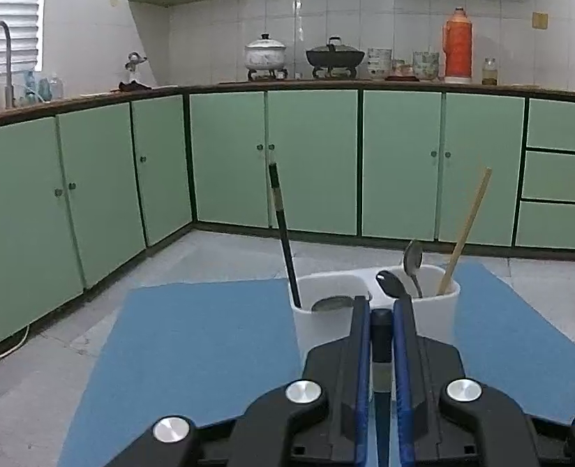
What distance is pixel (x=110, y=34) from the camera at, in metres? 2.165
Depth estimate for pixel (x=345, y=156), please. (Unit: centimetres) 191.8
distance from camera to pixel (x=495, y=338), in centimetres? 46.7
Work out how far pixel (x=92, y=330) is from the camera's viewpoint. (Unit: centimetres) 143.9
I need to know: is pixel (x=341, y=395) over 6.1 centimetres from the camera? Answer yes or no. yes
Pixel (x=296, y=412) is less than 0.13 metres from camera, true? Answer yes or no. yes
